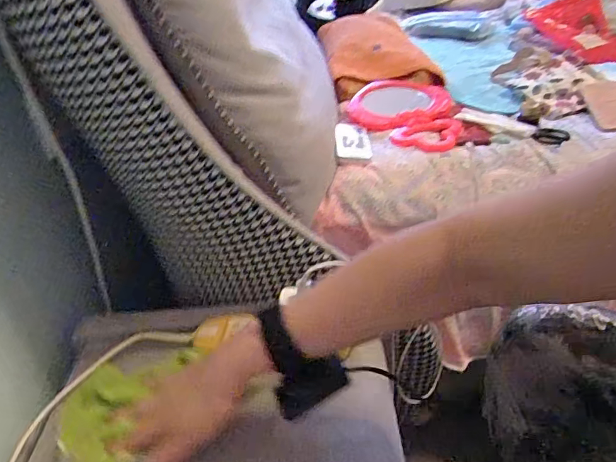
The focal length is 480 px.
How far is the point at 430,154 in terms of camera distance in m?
0.76

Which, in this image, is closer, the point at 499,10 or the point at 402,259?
the point at 402,259

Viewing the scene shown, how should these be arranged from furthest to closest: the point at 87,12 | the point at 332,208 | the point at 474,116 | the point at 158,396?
the point at 474,116 → the point at 332,208 → the point at 158,396 → the point at 87,12

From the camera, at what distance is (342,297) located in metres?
0.40

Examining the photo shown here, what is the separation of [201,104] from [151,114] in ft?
0.38

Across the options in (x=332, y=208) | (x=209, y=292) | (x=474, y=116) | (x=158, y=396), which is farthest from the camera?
(x=474, y=116)

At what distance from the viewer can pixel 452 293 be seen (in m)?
0.39

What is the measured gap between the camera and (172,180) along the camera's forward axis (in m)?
0.49

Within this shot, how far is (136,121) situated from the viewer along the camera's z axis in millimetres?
442

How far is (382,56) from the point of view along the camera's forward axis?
3.465ft

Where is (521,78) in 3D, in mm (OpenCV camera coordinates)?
(429, -307, 958)

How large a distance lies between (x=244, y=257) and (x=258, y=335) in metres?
0.17

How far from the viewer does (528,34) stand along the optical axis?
4.090 ft

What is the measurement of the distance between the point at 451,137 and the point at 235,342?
0.54 m

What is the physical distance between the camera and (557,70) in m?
0.94

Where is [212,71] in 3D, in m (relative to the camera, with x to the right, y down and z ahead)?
(-0.109, -0.182, 0.543)

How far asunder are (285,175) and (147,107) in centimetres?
22.5

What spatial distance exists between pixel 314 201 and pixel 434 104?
35.5cm

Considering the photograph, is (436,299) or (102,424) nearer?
(436,299)

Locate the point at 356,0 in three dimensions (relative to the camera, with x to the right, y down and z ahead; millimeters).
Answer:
(148, -710, 1464)

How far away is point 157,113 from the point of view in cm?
43.9

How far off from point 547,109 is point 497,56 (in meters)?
0.40

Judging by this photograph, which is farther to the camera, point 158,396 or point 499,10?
point 499,10
